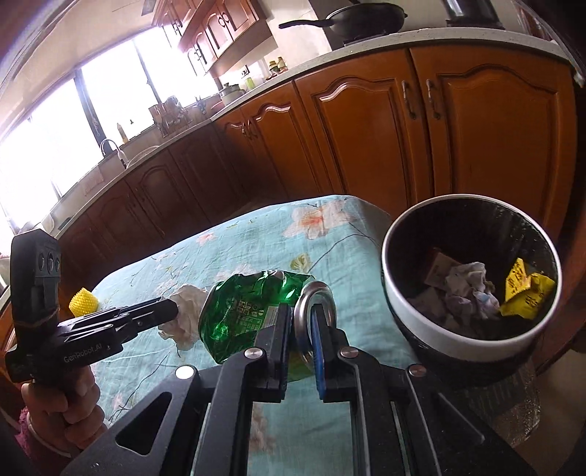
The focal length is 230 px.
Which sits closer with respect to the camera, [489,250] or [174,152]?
[489,250]

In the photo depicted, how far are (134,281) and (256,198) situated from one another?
1226 millimetres

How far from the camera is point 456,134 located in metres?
0.42

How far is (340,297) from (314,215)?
0.556 ft

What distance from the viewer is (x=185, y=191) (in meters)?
1.36

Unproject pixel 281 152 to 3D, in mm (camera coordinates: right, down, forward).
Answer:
(-80, -480, 1026)

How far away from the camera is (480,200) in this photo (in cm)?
20.7

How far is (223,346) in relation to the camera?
118 millimetres

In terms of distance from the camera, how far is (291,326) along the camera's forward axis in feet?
0.35

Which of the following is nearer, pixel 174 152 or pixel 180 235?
pixel 174 152

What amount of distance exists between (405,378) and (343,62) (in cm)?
74.6

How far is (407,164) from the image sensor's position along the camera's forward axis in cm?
60.7

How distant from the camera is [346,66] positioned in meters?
0.49

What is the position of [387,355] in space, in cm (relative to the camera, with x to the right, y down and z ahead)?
(6.9, 8.0, 15.0)

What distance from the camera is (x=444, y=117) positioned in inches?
16.20

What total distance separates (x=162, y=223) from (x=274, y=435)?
153.0cm

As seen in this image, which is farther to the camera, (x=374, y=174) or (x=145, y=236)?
(x=145, y=236)

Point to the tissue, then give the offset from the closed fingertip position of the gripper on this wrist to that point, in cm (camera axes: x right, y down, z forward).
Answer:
[185,311], offset (-9.6, 1.5, 4.1)

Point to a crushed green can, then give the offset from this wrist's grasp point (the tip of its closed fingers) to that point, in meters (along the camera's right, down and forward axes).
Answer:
[241,311], offset (-0.034, -0.001, -0.001)

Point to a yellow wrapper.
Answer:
(523, 291)
